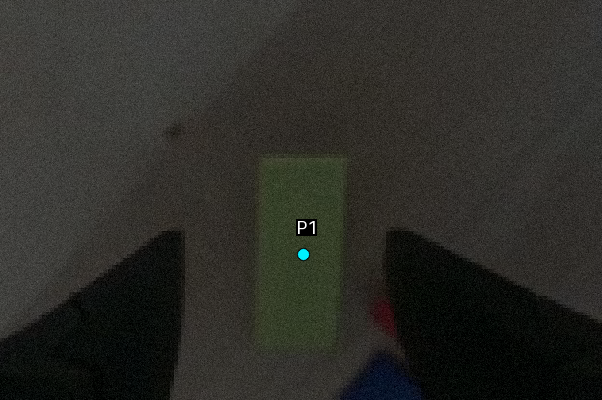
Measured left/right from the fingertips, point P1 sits 0.6 cm to the right.
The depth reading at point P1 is 13.1 cm.
